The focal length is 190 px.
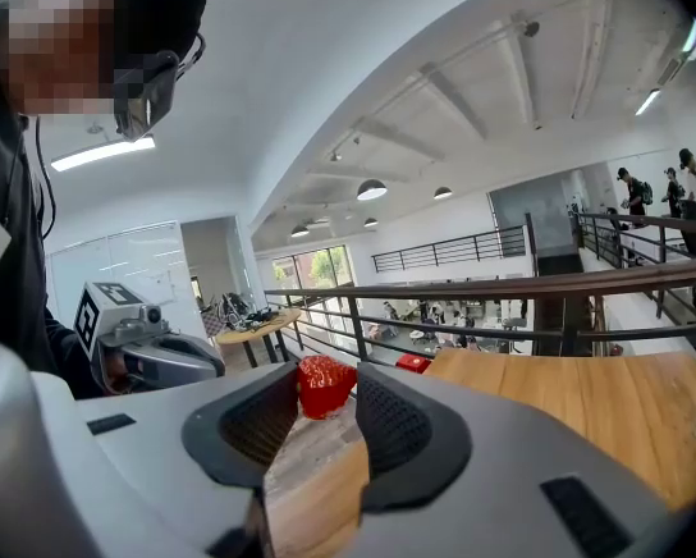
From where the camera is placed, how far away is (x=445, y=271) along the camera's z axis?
17.869 feet

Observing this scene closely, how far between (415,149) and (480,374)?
4317 mm

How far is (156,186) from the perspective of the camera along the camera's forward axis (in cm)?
174.3

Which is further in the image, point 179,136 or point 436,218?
point 436,218

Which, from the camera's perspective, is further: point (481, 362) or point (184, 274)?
point (184, 274)

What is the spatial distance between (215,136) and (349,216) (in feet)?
15.04

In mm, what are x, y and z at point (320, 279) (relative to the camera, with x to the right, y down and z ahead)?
(-947, 23, 6621)

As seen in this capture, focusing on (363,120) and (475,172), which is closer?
(363,120)

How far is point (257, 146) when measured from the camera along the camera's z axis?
1.82 metres

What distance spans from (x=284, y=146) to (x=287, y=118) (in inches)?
9.33

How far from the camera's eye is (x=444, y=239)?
5.26m

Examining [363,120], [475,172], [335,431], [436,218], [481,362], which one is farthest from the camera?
[436,218]

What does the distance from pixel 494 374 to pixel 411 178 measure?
232.78 inches

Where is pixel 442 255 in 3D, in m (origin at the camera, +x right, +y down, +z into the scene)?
(2.746, -0.683, 5.424)

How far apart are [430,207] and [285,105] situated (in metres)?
5.08

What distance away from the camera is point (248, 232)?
2.56 meters

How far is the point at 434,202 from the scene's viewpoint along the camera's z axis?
5182mm

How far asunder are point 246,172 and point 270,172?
3.373 ft

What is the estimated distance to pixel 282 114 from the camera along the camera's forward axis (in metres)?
1.30

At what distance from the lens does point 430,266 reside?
575.8cm

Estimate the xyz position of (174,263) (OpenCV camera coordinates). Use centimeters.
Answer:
(-222.5, -21.2, 193.2)

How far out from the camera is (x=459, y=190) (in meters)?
4.52

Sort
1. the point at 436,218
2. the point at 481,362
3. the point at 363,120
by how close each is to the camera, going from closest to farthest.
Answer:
the point at 481,362, the point at 363,120, the point at 436,218
